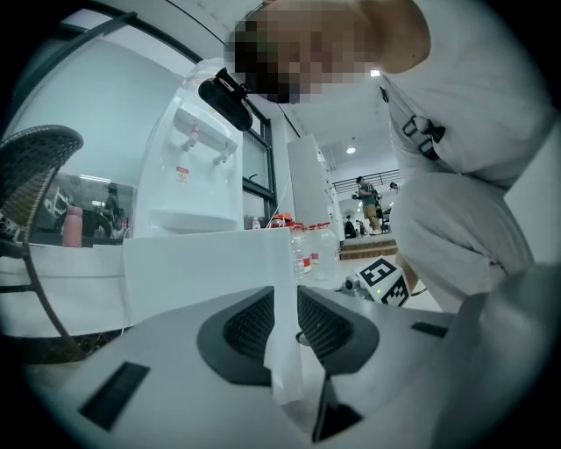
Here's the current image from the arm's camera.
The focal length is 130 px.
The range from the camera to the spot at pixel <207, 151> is 35 cm.
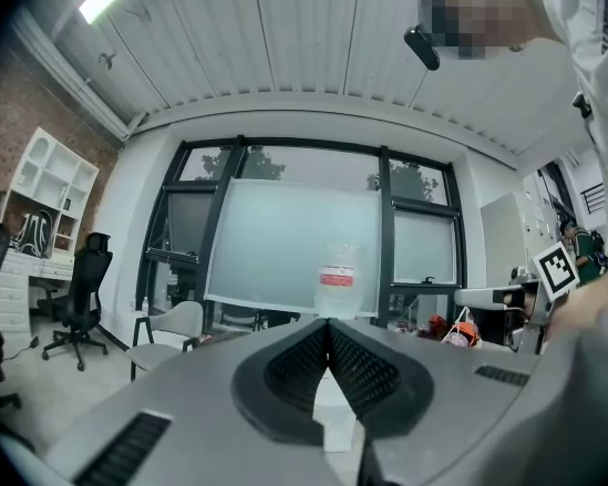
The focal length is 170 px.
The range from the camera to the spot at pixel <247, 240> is 158 cm.
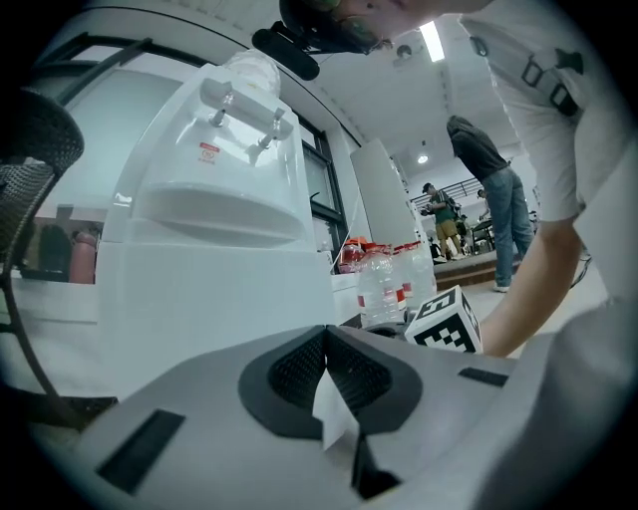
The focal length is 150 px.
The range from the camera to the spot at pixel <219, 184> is 19 cm.
